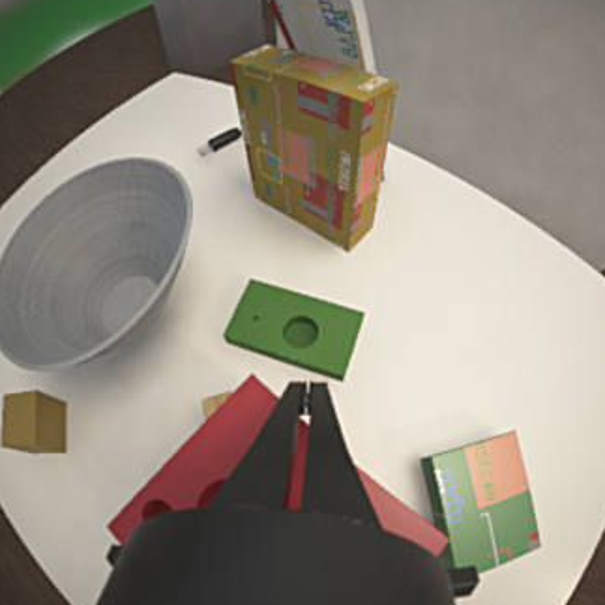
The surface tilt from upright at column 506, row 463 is 90 degrees.
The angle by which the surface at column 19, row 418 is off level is 0 degrees.
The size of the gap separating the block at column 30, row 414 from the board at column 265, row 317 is 150 mm.
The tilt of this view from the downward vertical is 28 degrees.
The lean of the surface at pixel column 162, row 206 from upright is 31 degrees.
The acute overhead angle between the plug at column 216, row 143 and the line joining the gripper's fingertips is 43 degrees.
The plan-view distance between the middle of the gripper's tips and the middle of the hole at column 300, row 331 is 56 mm.
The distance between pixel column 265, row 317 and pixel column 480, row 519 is 200 mm.
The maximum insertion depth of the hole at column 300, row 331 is 12 mm.
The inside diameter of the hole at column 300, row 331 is 25 mm.
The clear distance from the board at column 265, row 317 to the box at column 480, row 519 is 76 mm.
